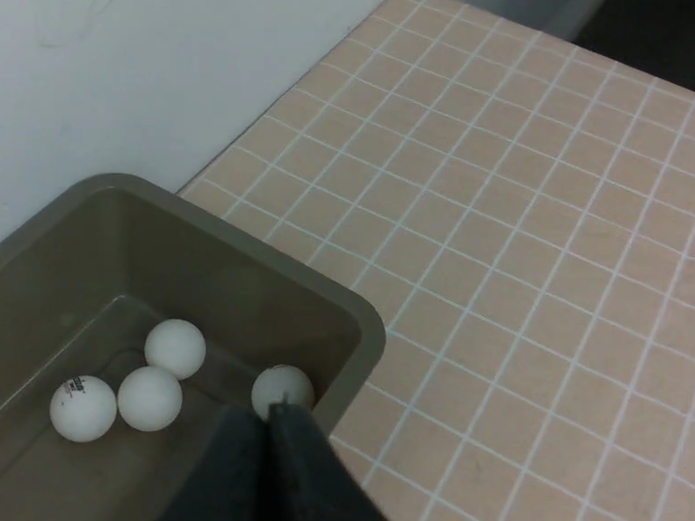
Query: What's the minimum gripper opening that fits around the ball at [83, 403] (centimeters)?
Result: 4.0 cm
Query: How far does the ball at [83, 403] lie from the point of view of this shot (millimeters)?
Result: 493 mm
